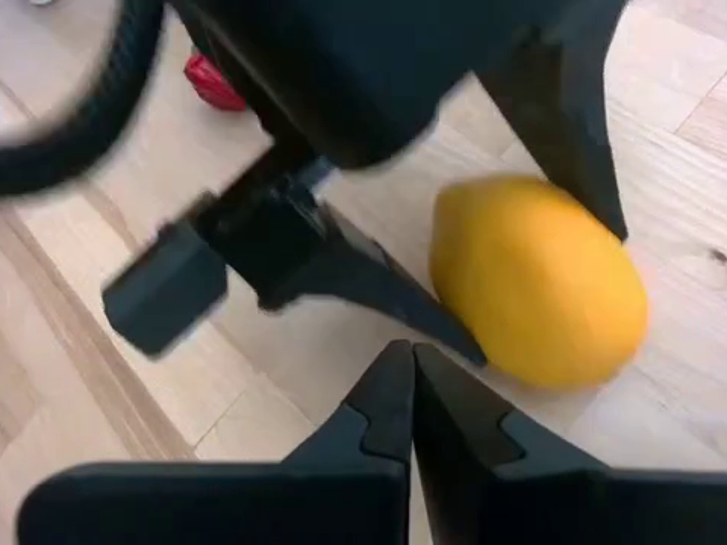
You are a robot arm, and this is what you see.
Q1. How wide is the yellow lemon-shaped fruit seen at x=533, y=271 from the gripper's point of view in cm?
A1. 5.0 cm.

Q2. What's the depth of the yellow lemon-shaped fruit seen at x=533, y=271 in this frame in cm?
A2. 13.8 cm.

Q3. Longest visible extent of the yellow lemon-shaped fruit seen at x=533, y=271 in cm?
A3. 7.6 cm.

